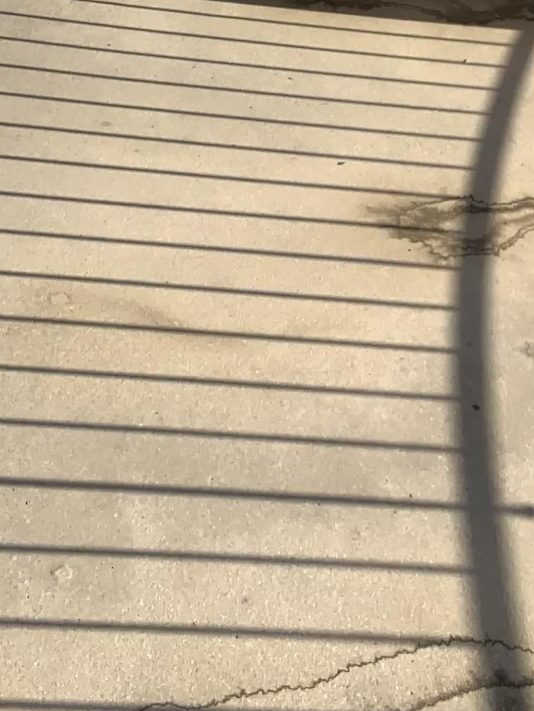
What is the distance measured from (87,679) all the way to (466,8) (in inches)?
91.4

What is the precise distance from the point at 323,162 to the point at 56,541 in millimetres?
1173

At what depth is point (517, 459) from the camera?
76.3 inches

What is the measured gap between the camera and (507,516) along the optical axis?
1847 mm

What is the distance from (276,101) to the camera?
2.69m

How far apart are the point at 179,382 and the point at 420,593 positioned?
580 millimetres

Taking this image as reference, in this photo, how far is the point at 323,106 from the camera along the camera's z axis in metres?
2.69

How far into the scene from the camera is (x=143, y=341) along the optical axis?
2060mm

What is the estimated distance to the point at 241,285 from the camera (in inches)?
86.5

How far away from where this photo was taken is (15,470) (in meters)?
1.82

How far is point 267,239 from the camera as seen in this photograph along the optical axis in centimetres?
231

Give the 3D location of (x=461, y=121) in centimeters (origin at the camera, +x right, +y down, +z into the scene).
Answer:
(48, -58, 270)

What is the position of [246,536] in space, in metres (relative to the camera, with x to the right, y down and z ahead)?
(-0.03, 0.29, 1.77)

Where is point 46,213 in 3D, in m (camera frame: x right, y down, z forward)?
(-0.46, -0.30, 2.29)

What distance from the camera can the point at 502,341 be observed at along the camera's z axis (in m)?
2.15
